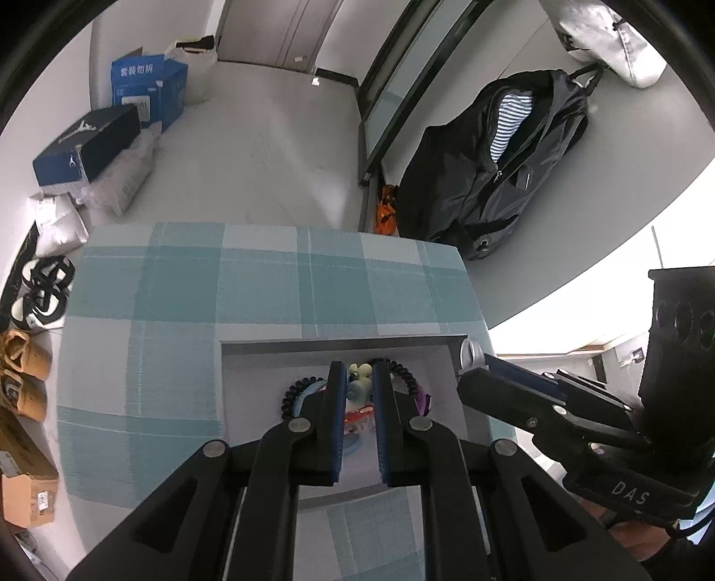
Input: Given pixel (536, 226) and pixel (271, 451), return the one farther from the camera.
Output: pixel (536, 226)
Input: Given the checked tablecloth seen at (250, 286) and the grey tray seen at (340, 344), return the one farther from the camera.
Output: the checked tablecloth
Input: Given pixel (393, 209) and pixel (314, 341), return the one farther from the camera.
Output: pixel (393, 209)
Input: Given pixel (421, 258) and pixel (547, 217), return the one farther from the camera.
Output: pixel (547, 217)
